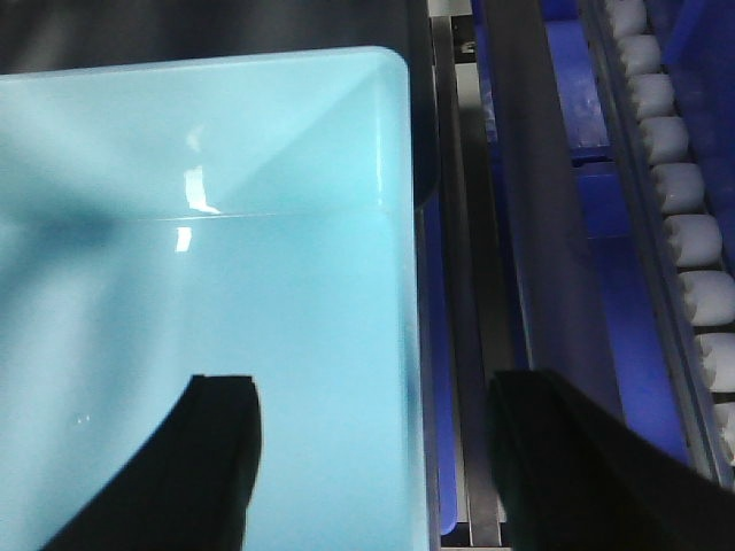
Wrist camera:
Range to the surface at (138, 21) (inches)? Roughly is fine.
19 in
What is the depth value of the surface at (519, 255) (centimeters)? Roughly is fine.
29 cm
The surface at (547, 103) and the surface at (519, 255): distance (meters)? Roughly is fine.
0.10 m
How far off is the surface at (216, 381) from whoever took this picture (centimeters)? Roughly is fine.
11 cm
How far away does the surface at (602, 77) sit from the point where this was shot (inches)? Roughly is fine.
16 in
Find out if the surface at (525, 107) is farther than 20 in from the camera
Nope
